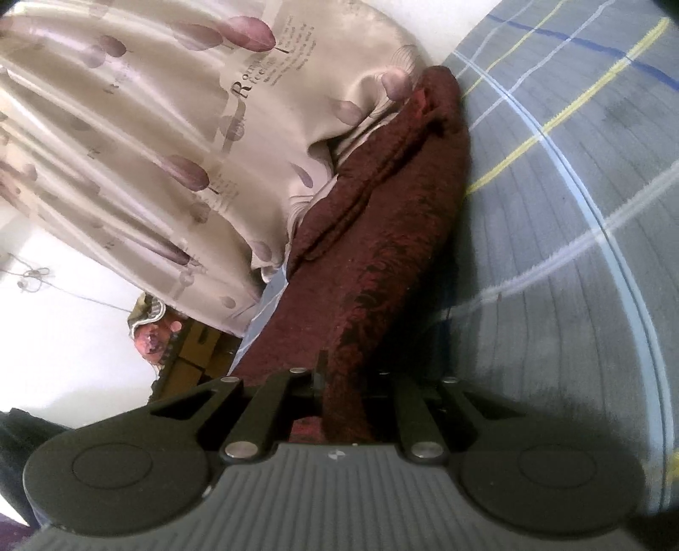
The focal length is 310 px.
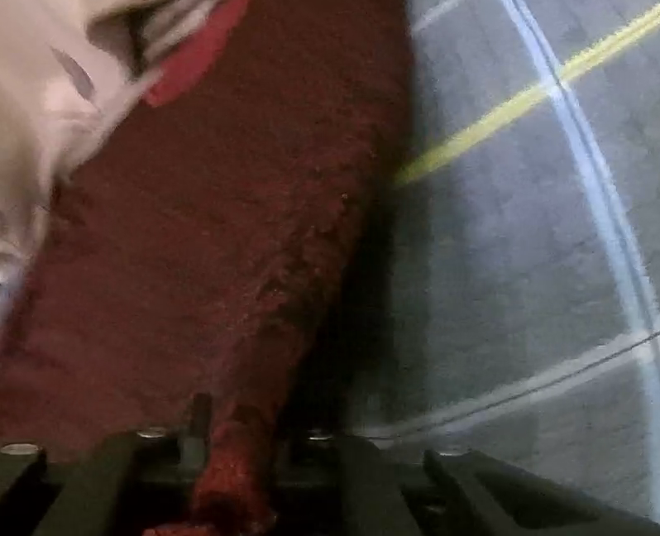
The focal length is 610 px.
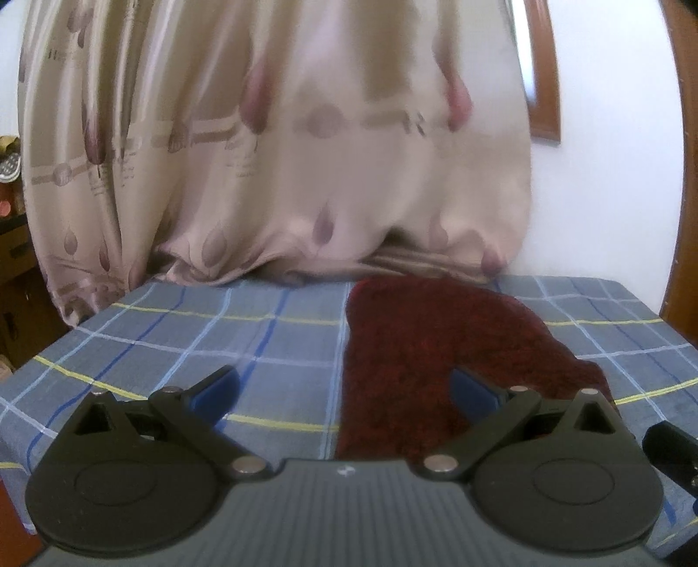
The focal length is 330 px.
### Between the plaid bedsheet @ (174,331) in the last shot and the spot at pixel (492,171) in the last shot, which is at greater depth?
the spot at pixel (492,171) in the last shot

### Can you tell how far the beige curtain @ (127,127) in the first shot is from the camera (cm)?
roughly 62.2 centimetres

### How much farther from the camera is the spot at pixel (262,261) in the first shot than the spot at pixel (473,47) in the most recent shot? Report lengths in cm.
36.2 centimetres

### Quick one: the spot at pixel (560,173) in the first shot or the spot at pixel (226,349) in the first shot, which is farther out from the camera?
the spot at pixel (226,349) in the first shot

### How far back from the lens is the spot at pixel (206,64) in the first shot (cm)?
roughly 49.2 centimetres

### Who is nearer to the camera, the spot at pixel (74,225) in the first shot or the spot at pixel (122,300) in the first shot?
the spot at pixel (74,225) in the first shot

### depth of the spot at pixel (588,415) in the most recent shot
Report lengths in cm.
roughly 7.4 centimetres

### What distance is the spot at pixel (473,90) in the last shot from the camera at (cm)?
roughly 53.3 centimetres

